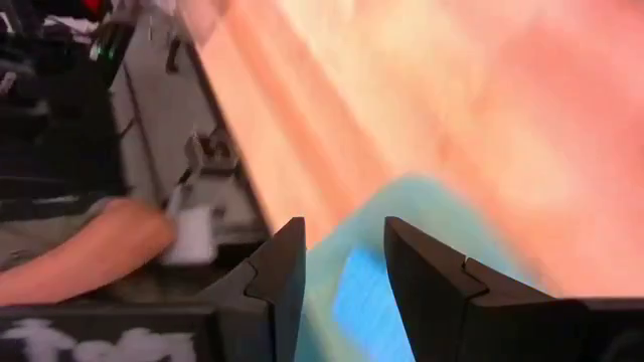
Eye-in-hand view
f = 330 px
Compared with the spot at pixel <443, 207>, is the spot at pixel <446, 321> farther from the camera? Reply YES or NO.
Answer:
NO
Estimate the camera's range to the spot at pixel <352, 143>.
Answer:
It's 11.2 inches away.
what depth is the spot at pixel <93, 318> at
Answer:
I'd say 1.3 inches.
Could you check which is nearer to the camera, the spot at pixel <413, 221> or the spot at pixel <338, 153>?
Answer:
The spot at pixel <413, 221> is nearer.
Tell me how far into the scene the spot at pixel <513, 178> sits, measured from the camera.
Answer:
Estimated at 7.9 inches.
